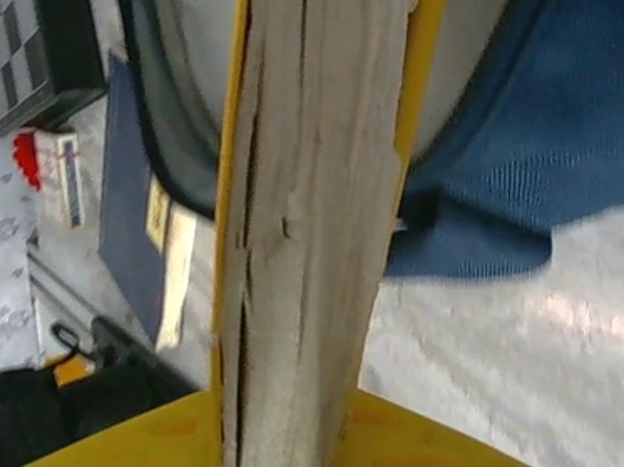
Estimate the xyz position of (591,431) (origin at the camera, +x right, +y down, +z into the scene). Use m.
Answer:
(0.097, 0.068, 0.243)

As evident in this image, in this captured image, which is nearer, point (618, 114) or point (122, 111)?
point (618, 114)

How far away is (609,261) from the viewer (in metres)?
0.223

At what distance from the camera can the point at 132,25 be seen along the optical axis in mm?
309

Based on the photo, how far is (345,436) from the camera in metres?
0.077

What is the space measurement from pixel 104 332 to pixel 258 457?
0.553 m

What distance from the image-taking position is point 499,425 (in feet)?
0.896

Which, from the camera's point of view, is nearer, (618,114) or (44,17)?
(618,114)

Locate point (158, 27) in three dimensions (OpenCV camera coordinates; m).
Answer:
(-0.076, -0.102, 0.312)

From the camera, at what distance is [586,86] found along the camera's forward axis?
132 mm

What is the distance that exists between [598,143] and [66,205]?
1.700 feet

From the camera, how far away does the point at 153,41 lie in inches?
12.23

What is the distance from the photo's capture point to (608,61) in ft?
0.424

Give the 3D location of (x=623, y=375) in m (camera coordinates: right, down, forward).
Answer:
(0.102, 0.046, 0.229)

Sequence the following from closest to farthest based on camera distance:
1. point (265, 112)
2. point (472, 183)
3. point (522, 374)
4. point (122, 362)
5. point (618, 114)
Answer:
point (265, 112), point (618, 114), point (472, 183), point (522, 374), point (122, 362)

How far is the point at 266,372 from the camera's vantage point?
6.1 centimetres

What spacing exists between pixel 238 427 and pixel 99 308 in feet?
1.878

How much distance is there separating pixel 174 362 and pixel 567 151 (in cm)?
40.4

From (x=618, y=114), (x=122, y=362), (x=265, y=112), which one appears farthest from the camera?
(x=122, y=362)

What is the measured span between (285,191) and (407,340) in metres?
0.258

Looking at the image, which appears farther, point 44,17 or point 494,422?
point 44,17

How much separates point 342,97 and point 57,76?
47.7 centimetres

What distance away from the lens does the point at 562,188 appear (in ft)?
0.503
